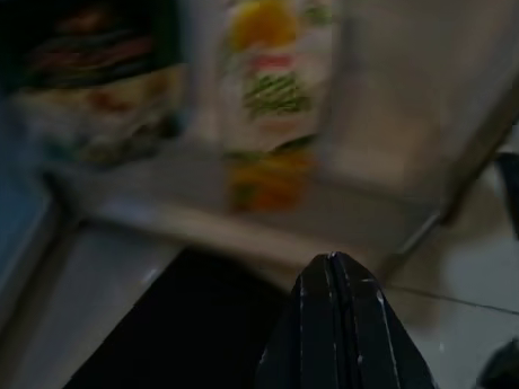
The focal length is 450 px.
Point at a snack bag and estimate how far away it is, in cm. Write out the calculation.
Location: (86, 56)
Edge pixels: (1, 82), (182, 64)
Span in pixels = sqrt((182 - 1)**2 + (82 - 64)**2) = 182 px
Real span ~ 14.9 cm
Distance from the camera = focal length * real span / span in pixels = 450 * 14.9 / 182 = 36.8 cm
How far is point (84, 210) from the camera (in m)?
0.720
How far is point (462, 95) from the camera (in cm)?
38.6
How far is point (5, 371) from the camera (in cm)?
64.0
